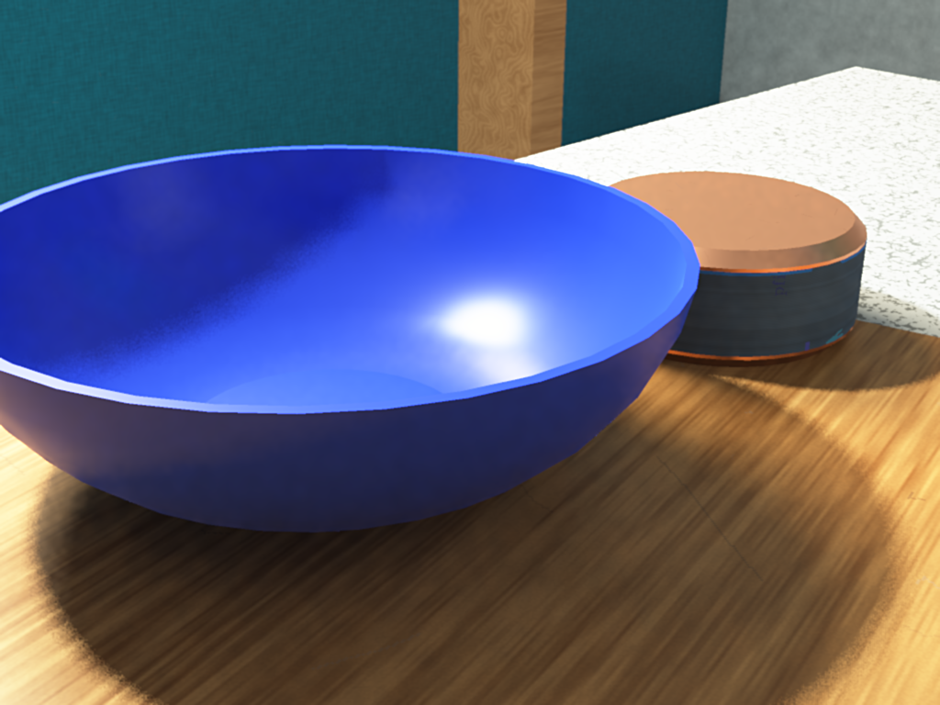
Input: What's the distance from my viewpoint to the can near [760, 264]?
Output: 0.367 meters
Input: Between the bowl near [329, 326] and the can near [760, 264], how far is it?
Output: 0.121 meters
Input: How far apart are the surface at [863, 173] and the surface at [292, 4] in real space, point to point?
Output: 2.696 meters
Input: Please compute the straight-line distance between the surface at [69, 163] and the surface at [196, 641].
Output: 2.712 meters
